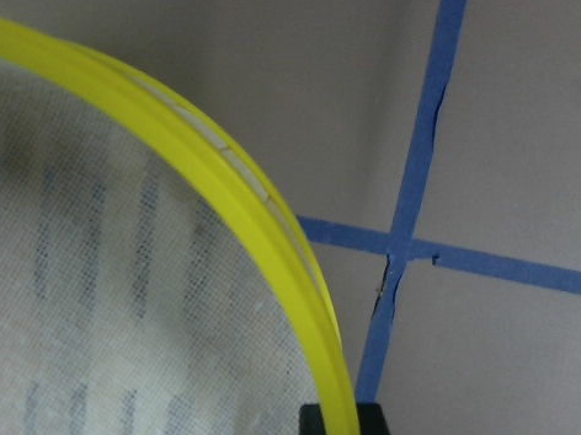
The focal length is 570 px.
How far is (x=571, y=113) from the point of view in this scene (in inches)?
8.91

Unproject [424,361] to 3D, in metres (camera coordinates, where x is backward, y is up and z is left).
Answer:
(-0.249, -0.064, -0.059)

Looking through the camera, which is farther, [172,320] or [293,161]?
[293,161]

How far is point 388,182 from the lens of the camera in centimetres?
23.3

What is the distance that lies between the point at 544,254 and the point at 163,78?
0.569ft

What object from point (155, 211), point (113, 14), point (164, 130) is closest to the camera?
point (164, 130)

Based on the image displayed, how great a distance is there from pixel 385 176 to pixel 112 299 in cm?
12.3

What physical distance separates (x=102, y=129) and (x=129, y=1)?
0.335ft

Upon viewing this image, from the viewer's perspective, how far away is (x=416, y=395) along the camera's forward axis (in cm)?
25.2

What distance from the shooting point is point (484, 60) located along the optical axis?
0.22 metres

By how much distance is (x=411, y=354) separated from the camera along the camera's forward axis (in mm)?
249

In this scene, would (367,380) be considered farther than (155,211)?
Yes

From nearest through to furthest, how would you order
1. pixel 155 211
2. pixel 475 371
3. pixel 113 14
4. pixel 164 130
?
pixel 164 130
pixel 155 211
pixel 113 14
pixel 475 371

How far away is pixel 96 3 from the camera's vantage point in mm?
221

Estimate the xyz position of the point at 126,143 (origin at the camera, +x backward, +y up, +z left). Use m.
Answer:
(-0.142, 0.018, 0.041)

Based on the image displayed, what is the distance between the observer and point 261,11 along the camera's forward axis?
0.724ft

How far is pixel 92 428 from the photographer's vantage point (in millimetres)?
166

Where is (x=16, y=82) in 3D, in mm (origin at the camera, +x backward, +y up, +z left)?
(-139, 32, 66)

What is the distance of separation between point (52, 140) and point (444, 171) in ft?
0.50

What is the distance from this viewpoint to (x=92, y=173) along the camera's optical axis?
0.477 ft

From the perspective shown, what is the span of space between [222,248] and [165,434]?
0.199ft

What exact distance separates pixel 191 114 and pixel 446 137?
0.424 ft
